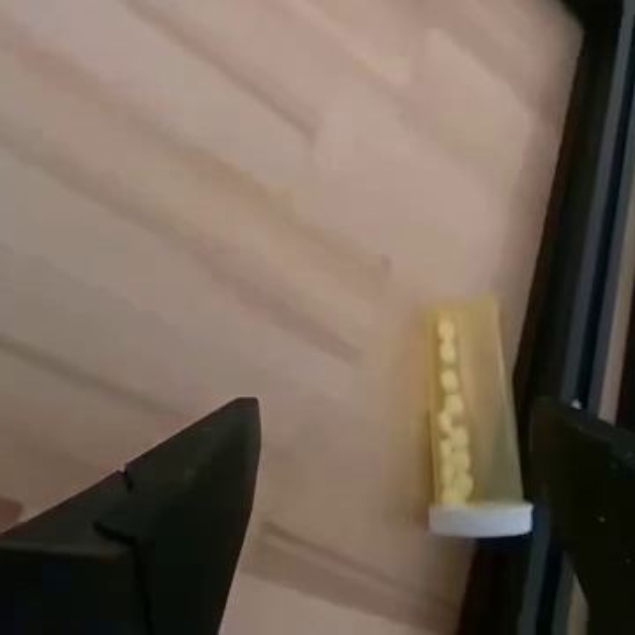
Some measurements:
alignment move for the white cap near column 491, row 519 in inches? Centering the claw on the white cap near column 491, row 519 means moving it 1 inch right and 2 inches down.
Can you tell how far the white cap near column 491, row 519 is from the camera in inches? The white cap near column 491, row 519 is at a depth of 6 inches.
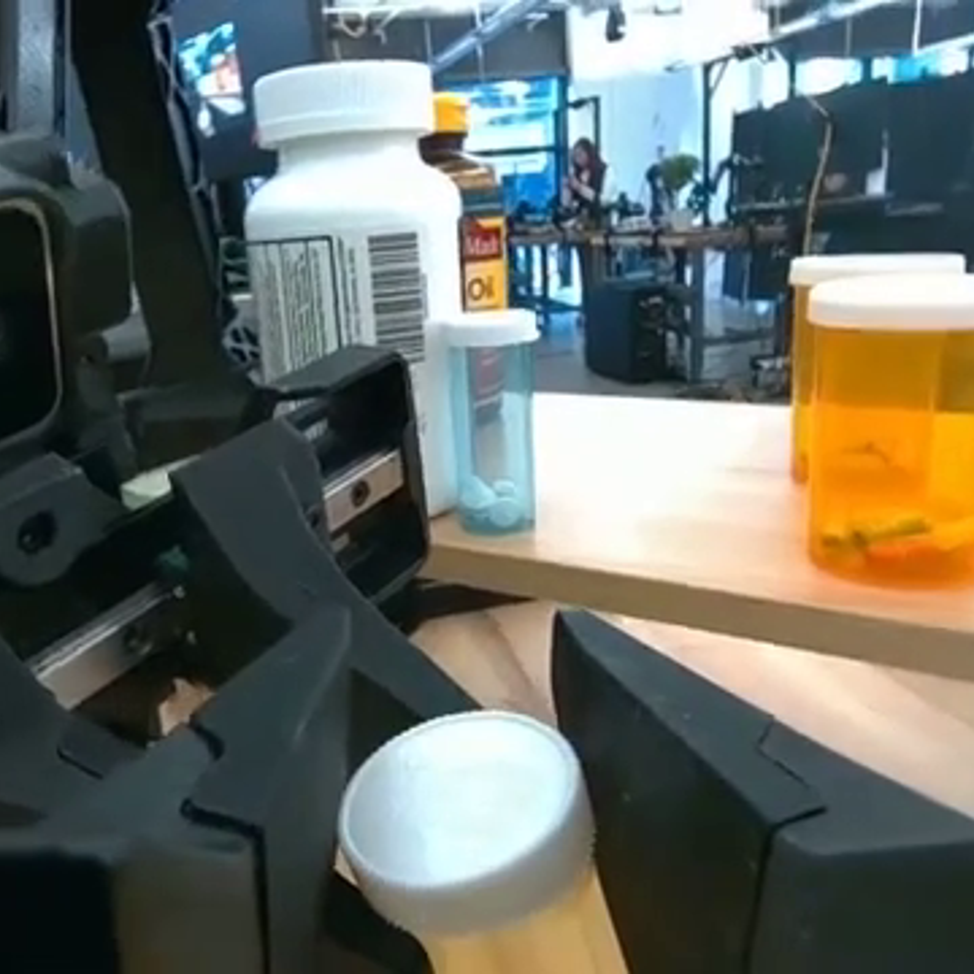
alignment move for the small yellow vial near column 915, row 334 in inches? Centering the claw on the small yellow vial near column 915, row 334 means moving it 4 inches right and 1 inch up.
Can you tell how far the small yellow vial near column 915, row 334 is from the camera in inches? The small yellow vial near column 915, row 334 is at a depth of 7 inches.
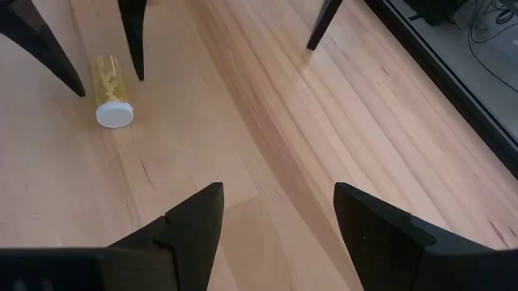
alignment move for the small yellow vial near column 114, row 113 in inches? Centering the claw on the small yellow vial near column 114, row 113 means moving it 5 inches left and 0 inches up.
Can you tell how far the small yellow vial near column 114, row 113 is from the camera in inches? The small yellow vial near column 114, row 113 is at a depth of 8 inches.
